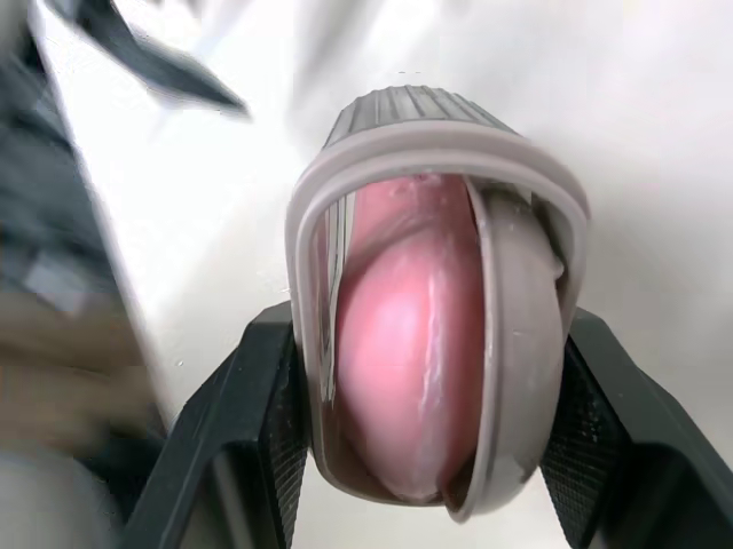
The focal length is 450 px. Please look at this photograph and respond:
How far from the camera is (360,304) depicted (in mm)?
62

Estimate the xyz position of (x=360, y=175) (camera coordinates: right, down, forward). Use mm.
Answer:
(-1, -14, 60)

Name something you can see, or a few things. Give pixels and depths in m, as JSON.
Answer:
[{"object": "pink soap bar", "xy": [403, 344], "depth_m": 0.057}]

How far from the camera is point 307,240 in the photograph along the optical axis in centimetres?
6.4

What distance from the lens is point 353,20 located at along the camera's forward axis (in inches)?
8.37

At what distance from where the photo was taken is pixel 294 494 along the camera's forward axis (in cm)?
6.7

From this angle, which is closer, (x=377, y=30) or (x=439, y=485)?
(x=439, y=485)

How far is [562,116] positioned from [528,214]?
0.336 ft

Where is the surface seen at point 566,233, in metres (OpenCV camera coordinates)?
(0.030, -0.006, 0.069)

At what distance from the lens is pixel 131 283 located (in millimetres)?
326

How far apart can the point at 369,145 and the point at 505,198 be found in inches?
0.80

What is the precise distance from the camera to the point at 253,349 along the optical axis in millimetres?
66

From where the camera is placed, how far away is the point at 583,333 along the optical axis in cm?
6.8

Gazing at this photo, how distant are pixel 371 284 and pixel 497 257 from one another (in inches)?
0.67

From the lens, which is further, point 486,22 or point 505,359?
point 486,22

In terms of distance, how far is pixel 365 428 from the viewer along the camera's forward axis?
62mm

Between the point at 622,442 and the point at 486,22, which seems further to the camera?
the point at 486,22
